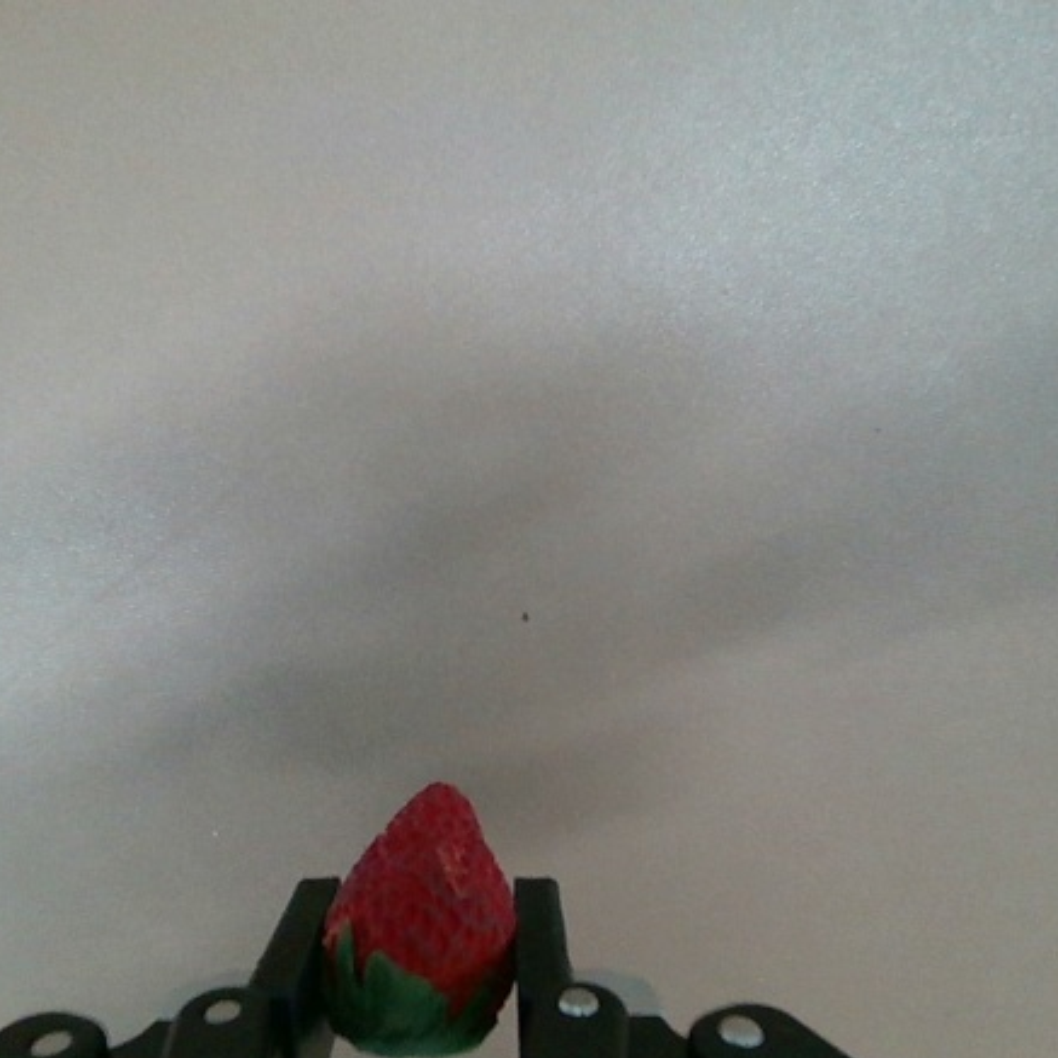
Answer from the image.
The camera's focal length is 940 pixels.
The overall length of the strawberry seen at (x=420, y=918) works out to 4.0 cm.
Measured across, the strawberry seen at (x=420, y=918) comes to 2.8 cm.
